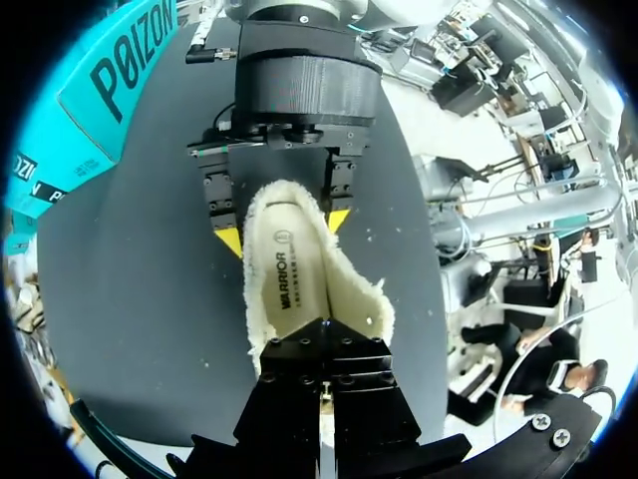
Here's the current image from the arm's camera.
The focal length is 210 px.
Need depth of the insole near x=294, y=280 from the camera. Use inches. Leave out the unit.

7.4

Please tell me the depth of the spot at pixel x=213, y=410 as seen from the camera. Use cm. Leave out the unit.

16.1

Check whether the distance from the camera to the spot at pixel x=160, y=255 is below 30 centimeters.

yes

